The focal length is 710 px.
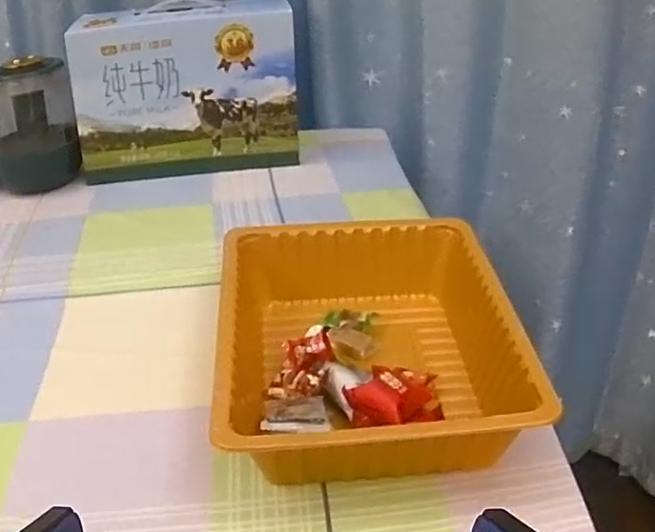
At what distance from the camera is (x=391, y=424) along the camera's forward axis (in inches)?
17.10

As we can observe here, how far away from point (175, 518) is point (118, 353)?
0.627 ft

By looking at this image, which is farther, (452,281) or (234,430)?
(452,281)

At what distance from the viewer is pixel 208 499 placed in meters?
0.44

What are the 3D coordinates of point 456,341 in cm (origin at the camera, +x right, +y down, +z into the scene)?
(10.8, 6.2, 59.0)

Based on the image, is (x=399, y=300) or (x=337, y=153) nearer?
(x=399, y=300)

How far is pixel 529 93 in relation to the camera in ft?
3.31

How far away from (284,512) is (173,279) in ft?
1.00

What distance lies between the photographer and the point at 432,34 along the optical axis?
99.2 cm

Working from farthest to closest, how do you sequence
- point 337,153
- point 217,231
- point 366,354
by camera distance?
point 337,153 → point 217,231 → point 366,354

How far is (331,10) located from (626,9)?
16.97 inches

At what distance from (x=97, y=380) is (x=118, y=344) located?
0.160 ft

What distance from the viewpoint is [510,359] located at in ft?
1.58

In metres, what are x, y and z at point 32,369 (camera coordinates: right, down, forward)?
(-0.245, 0.083, 0.559)

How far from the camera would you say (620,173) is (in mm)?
1074

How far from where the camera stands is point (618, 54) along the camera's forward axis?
38.30 inches

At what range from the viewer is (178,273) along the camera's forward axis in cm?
68.7

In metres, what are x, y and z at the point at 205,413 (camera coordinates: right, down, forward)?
(-0.090, 0.108, 0.517)

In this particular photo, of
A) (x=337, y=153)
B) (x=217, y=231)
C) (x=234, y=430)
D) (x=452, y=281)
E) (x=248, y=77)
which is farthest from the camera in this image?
(x=337, y=153)

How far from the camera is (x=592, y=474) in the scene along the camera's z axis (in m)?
1.41

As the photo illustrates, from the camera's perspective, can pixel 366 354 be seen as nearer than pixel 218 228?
Yes

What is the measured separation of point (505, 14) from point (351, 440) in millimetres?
772

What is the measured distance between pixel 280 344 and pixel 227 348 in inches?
4.43
